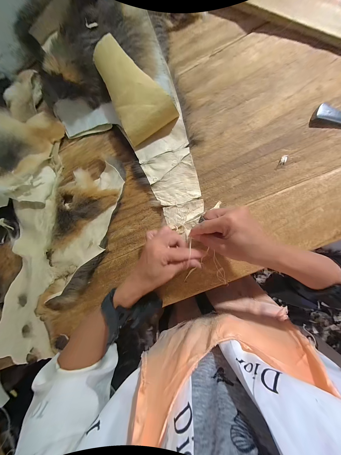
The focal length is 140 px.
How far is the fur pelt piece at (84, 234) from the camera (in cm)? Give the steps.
Endpoints: (106, 160), (64, 309)
Real span ≈ 33.7 cm
Span in the image = √((106 − 64)² + (309 − 160)²) = 155 px
Distance from the camera = focal length × real span / span in the image = 140 × 33.7 / 155 = 30.4 cm
